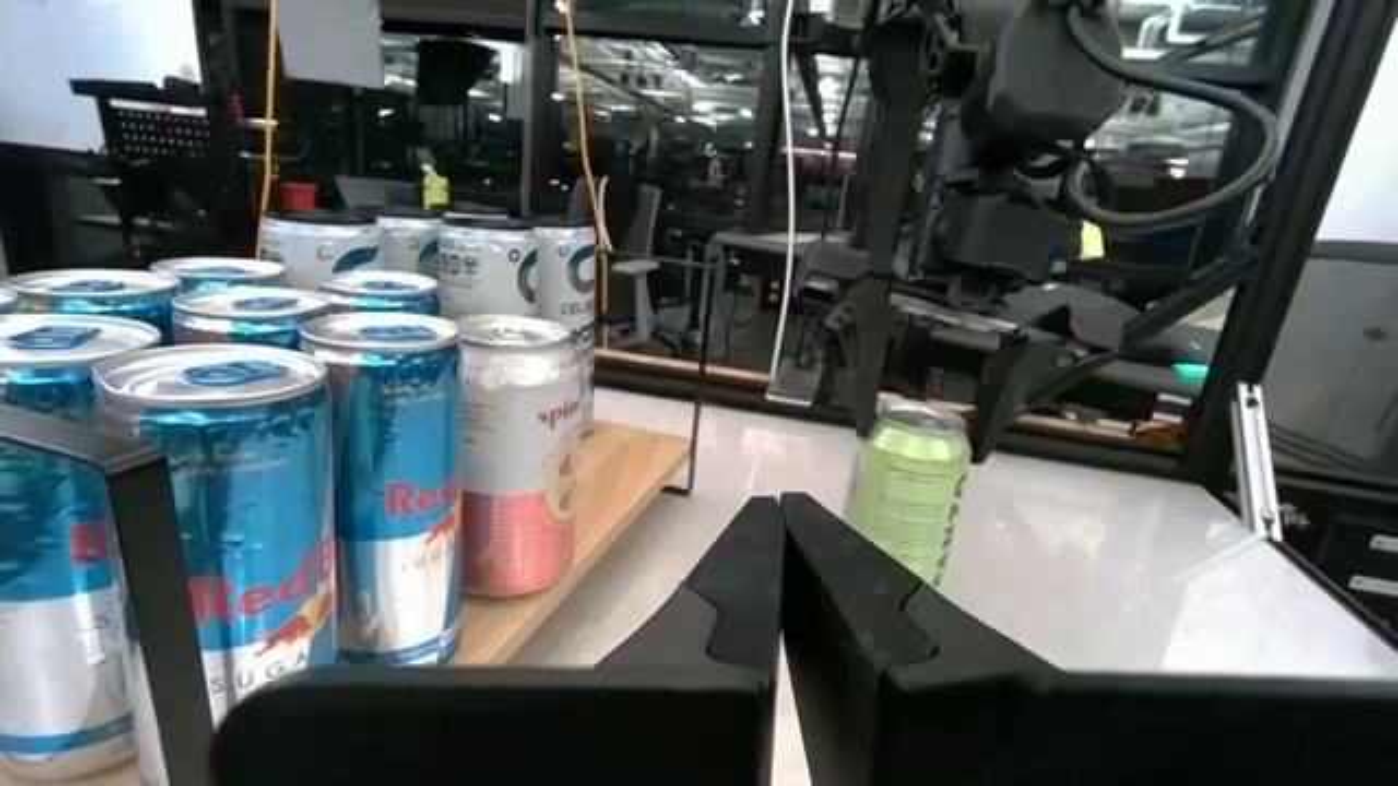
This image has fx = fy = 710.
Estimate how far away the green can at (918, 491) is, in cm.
38.7
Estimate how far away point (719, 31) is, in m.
3.180
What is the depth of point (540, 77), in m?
3.278
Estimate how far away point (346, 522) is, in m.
0.237
